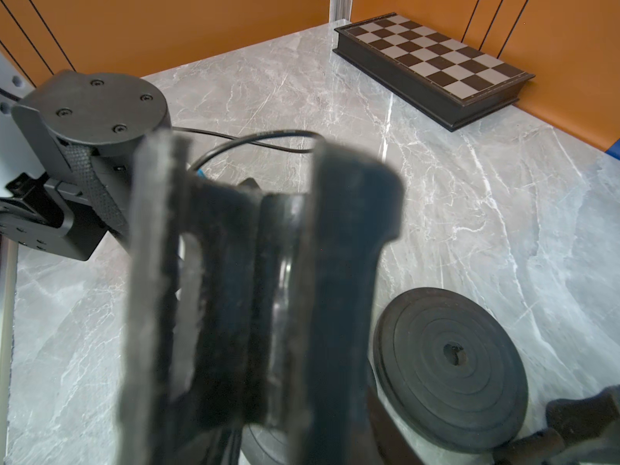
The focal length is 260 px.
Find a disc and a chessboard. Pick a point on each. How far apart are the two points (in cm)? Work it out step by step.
Disc: pixel (448, 362), depth: about 19.7 cm
Chessboard: pixel (401, 52), depth: about 45.4 cm
Gap in the image plane: about 38.5 cm
Depth gap = 45.4 - 19.7 = 25.7 cm
Distance = sqrt(gap in the image plane^2 + depth gap^2) = sqrt(38.5^2 + 25.7^2) = 46.3 cm
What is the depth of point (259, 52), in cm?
55.8
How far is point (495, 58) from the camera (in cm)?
44.7
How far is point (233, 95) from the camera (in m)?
0.464
